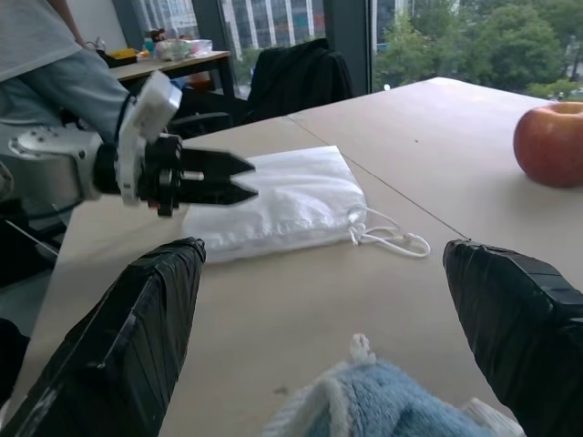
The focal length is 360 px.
point column 553, row 166 depth from viewpoint = 358 mm
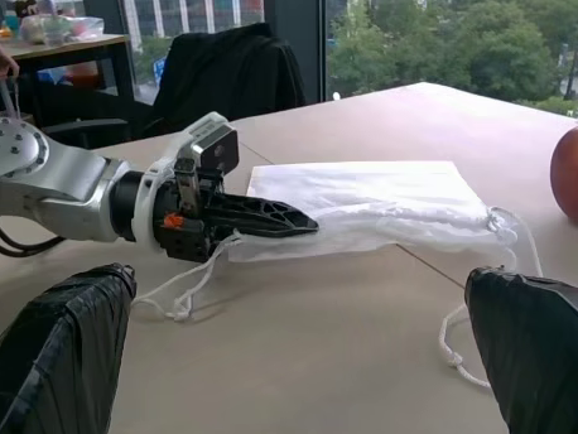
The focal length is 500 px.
point column 481, row 198 depth from viewpoint = 449 mm
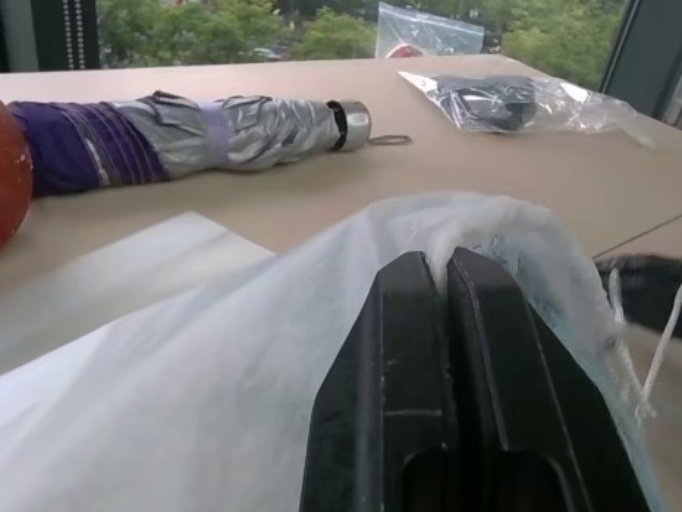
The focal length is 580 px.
point column 500, row 471 depth from viewpoint = 58 mm
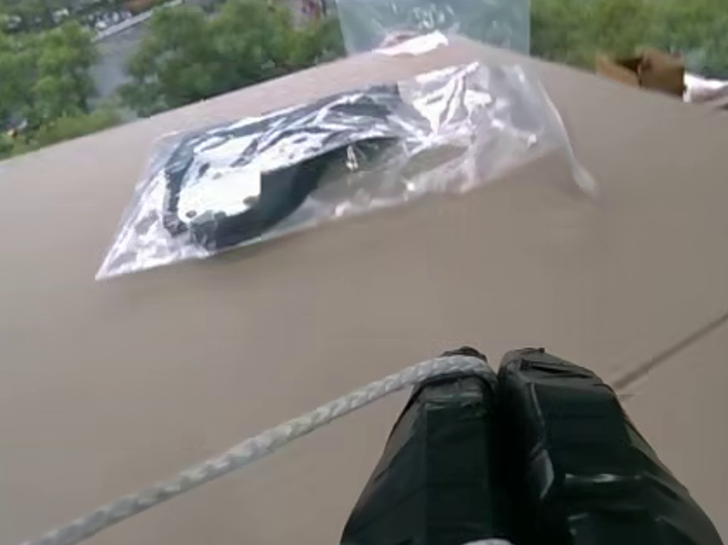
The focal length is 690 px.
point column 279, row 128 depth from viewpoint = 365 mm
